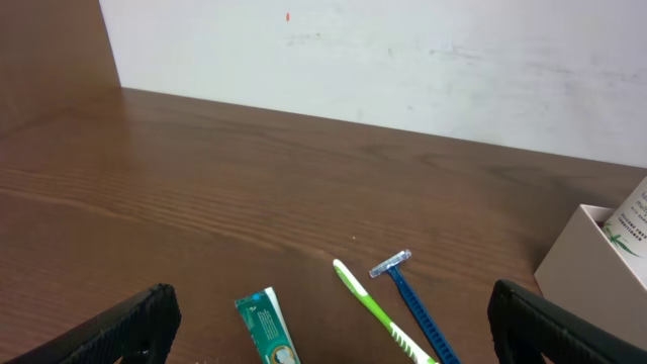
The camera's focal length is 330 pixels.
The alignment correction needed for the green toothbrush located at (411, 349) in the gripper frame is 6.5 cm right and 14.8 cm down.
To center on the green toothpaste tube located at (259, 308), the arm must translate left.
Depth-wise, along the approach, the green toothpaste tube located at (259, 308) lies in front of the fingers by 12.1 cm.
The axial distance from the jaws to the green toothbrush located at (411, 349) is 9.4 cm.
